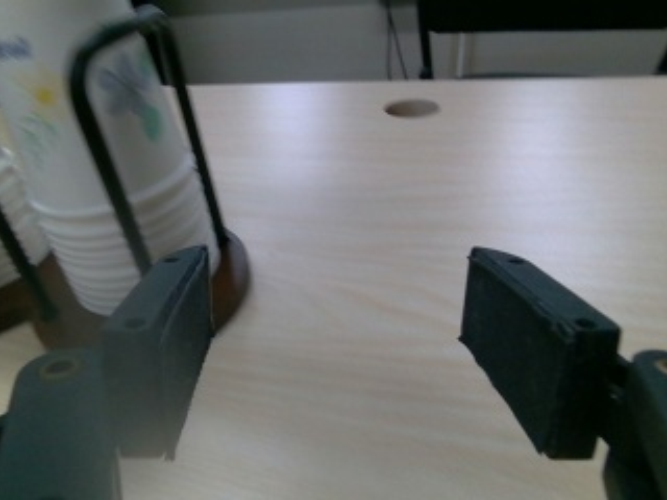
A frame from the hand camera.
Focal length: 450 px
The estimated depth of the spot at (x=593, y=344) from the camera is 2.7 inches.
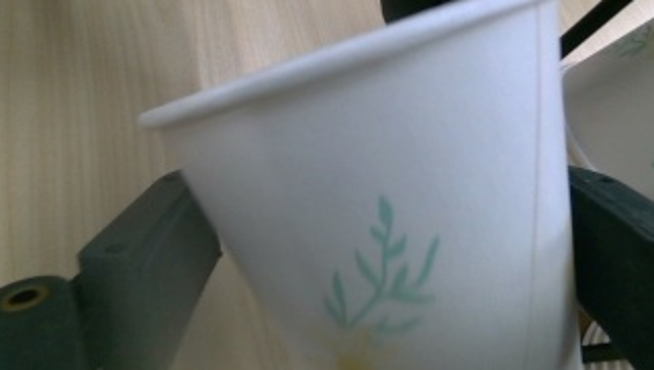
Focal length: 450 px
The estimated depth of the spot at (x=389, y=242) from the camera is 2.6 inches.
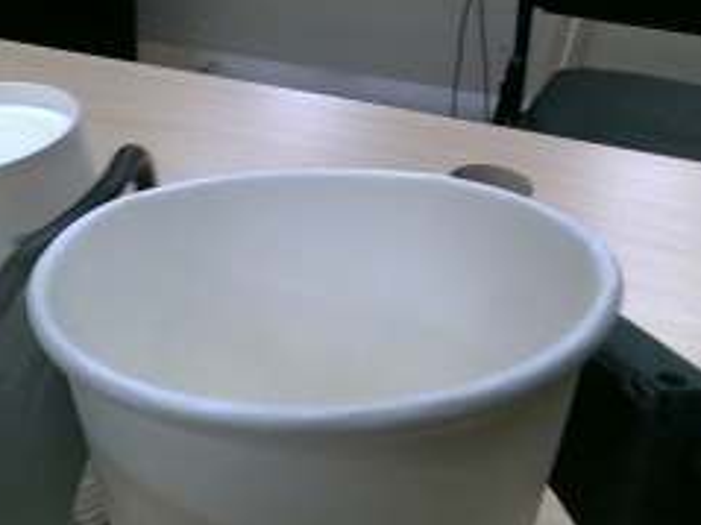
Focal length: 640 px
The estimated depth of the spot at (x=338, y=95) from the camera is 65.5 inches.
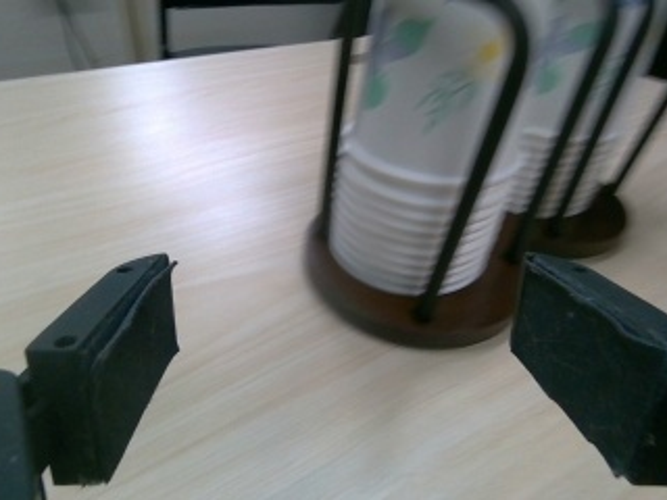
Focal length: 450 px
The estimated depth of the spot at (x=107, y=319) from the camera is 2.6 inches.
